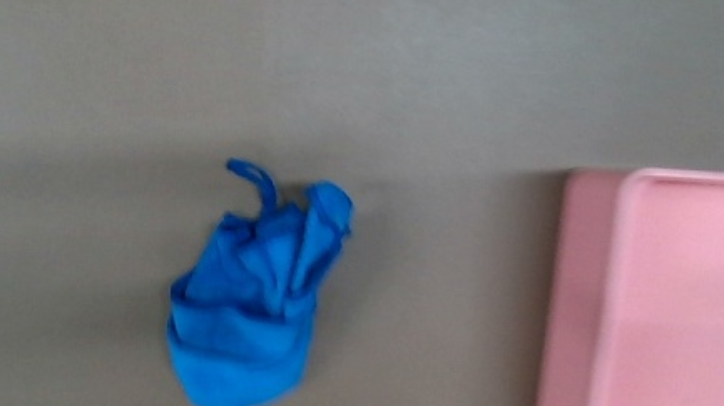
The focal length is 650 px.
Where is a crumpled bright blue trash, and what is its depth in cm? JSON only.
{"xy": [249, 304], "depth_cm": 40.2}
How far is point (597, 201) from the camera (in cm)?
36.4
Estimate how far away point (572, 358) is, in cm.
38.6
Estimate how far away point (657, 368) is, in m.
0.444
